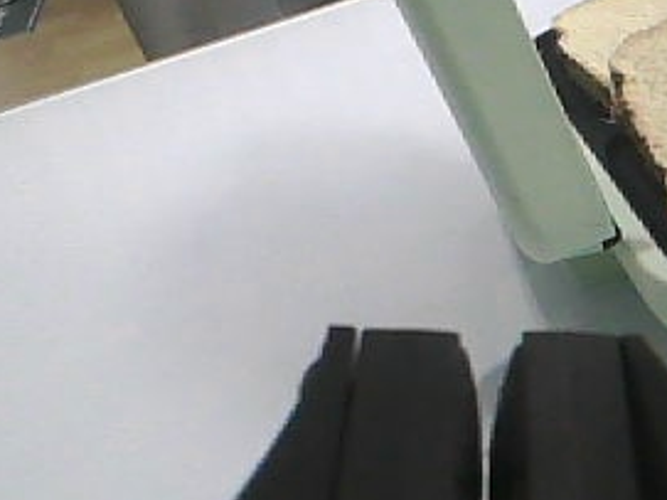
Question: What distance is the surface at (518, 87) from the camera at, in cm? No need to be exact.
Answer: 36 cm

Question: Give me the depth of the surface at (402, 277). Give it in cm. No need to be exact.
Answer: 58 cm

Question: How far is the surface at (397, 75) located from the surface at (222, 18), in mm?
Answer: 1004 mm

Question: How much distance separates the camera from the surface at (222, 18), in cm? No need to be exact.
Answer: 174 cm

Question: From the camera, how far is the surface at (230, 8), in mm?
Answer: 1739 mm

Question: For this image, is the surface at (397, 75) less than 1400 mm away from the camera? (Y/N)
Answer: Y

